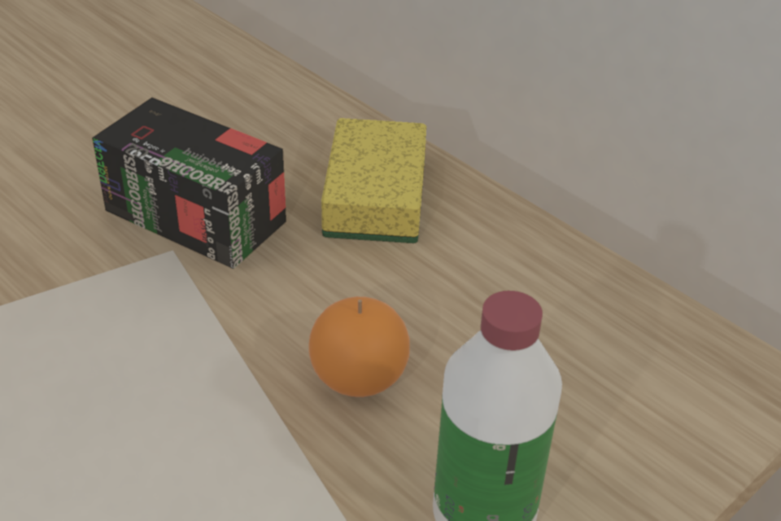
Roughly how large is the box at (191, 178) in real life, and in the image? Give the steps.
True span ~ 15.4 cm
Opposite edges: (96, 135), (285, 221)
Apparent span = sqrt((285 - 96)**2 + (221 - 135)**2) = 208 px
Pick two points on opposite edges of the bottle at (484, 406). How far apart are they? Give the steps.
True span ~ 5.9 cm
Opposite edges: (442, 402), (556, 413)
Apparent span = sqrt((556 - 442)**2 + (413 - 402)**2) = 115 px
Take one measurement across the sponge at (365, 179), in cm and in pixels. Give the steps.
True span ~ 7.3 cm
Opposite edges: (326, 177), (422, 183)
Apparent span = sqrt((422 - 326)**2 + (183 - 177)**2) = 96 px
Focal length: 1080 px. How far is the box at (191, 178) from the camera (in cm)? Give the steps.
Distance = focal length * true span / apparent span = 1080 * 15.4 / 208 = 80.0 cm
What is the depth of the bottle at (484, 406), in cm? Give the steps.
Distance = focal length * true span / apparent span = 1080 * 5.9 / 115 = 55.4 cm
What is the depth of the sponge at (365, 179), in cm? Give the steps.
Distance = focal length * true span / apparent span = 1080 * 7.3 / 96 = 82.1 cm
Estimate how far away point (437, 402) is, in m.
0.705
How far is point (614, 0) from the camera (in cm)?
85.5
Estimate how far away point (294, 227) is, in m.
0.837
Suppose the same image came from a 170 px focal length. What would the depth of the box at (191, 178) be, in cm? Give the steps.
Distance = focal length * true span / apparent span = 170 * 15.4 / 208 = 12.6 cm
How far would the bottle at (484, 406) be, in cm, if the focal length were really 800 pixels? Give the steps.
Distance = focal length * true span / apparent span = 800 * 5.9 / 115 = 41.0 cm
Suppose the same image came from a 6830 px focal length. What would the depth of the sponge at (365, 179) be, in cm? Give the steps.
Distance = focal length * true span / apparent span = 6830 * 7.3 / 96 = 519.4 cm
